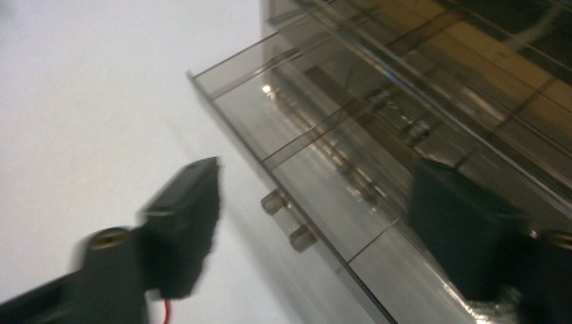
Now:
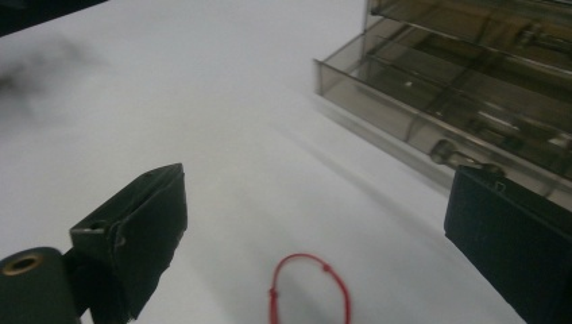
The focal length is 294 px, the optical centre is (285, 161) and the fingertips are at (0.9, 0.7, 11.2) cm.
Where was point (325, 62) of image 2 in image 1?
[197, 78]
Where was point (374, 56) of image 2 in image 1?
[275, 66]
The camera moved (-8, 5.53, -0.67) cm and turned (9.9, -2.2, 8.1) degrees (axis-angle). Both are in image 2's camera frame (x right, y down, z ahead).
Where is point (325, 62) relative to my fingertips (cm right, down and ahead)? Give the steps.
In image 1: (197, 78)
Lens distortion: small
Corrected for the turn = (197, 78) rotated by (-9.9, 2.2, -8.1) degrees = (205, 143)
Parallax in x = 205 - 325 = -120 px
Pixels from centre = 205 - 285 = -80 px
Depth = (focal length * move right - pixels from centre * move ahead) / parallax = (294 * (-8) - (-80) * (-0.67)) / (-120) = (-2352 - 53.6) / (-120) = -2405.6 / (-120) = 20.0 cm
Right of the camera = (x - centre x) * depth / focal length = (325 - 285) * 20.0 / 294 = 2.7 cm
Down from the camera = (y - centre y) * depth / focal length = (62 - 161) * 20.0 / 294 = -6.7 cm
Offset = (right, down, depth) - fingertips = (2.7, -6.7, 20.0) - (0.9, 0.7, 11.2) = (1.8, -7.4, 8.8) cm
Between the fingers? no
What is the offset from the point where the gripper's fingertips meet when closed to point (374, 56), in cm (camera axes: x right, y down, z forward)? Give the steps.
In image 1: (275, 66)
Lens distortion: small
Corrected for the turn = (275, 66) rotated by (-9.9, 2.2, -8.1) degrees = (277, 121)
Parallax in x = 277 - 374 = -97 px
Pixels from centre = 277 - 285 = -8 px
Depth = (focal length * move right - pixels from centre * move ahead) / parallax = (294 * (-8) - (-8) * (-0.67)) / (-97) = (-2352 - 5.36) / (-97) = -2357.36 / (-97) = 24.3 cm
Right of the camera = (x - centre x) * depth / focal length = (374 - 285) * 24.3 / 294 = 7.4 cm
Down from the camera = (y - centre y) * depth / focal length = (56 - 161) * 24.3 / 294 = -8.7 cm
Offset = (right, down, depth) - fingertips = (7.4, -8.7, 24.3) - (0.9, 0.7, 11.2) = (6.5, -9.4, 13.1) cm
Between the fingers? no
